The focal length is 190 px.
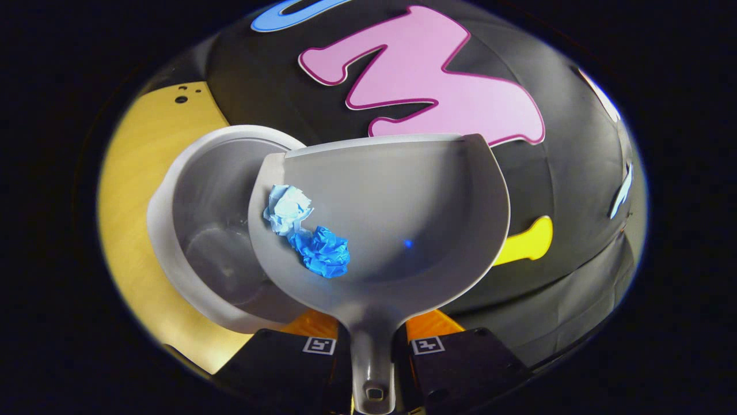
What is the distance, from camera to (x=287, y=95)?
23.9 cm

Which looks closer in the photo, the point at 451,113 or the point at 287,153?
the point at 287,153

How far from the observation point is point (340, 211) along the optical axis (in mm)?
159

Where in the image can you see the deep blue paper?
(322, 251)

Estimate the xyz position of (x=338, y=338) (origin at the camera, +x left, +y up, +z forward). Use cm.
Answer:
(1.6, -7.4, 7.4)

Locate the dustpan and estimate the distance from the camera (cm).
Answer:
[403, 207], 15.2 cm

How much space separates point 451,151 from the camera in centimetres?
15.0

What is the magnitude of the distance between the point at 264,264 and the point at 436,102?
0.29 meters

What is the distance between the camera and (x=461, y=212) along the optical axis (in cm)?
14.0

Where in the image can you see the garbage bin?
(196, 241)

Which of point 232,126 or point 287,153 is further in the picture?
point 287,153

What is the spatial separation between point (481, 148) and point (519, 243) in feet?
1.08

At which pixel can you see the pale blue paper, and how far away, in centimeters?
(287,208), 14.5 centimeters

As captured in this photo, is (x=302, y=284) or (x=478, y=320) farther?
(x=478, y=320)

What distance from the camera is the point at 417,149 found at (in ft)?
0.50

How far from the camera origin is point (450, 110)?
0.682 ft

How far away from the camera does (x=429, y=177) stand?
151mm

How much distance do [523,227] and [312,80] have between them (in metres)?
0.51

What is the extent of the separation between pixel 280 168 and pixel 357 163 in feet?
0.27

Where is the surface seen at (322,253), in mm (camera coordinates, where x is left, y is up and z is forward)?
(39, -38, 143)

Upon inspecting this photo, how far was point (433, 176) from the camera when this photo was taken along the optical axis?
0.493 feet
